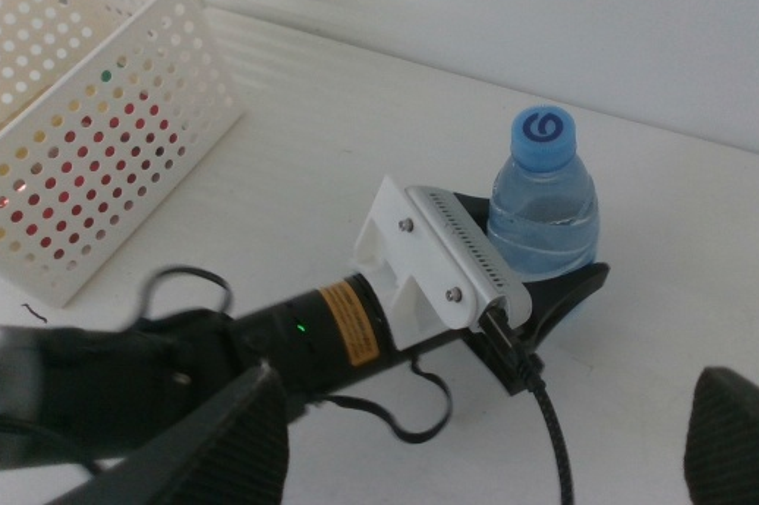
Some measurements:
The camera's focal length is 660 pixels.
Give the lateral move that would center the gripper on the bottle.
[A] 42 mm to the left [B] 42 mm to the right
[B]
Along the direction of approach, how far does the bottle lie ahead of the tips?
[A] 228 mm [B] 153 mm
[A]
